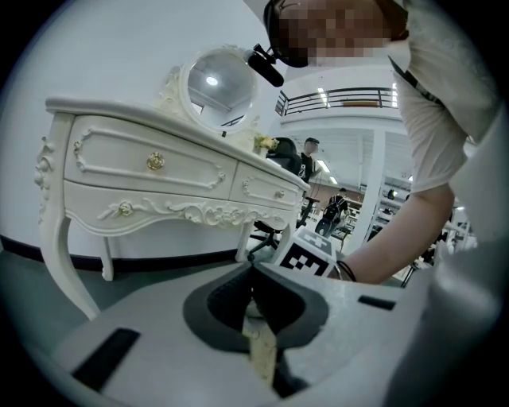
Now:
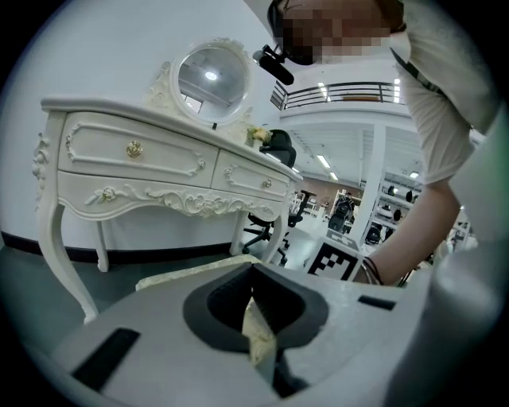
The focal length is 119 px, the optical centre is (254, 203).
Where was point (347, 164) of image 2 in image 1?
[347, 168]
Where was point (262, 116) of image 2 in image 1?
[267, 124]
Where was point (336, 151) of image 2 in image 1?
[336, 156]
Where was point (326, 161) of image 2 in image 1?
[326, 166]
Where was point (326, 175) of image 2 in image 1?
[326, 179]
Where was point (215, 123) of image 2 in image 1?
[224, 131]
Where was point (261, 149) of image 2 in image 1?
[267, 157]
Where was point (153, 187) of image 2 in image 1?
[172, 201]
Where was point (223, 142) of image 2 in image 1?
[242, 155]
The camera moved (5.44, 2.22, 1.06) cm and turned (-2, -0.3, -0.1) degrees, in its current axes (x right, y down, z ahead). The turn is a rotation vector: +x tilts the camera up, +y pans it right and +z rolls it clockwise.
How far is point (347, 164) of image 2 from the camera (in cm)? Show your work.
Match in image 1: (347, 168)
Lens distortion: too large to triangulate
Estimated depth ≈ 379.0 cm
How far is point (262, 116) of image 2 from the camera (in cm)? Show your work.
Match in image 1: (267, 124)
Lens distortion: too large to triangulate
Estimated depth ≈ 80.1 cm
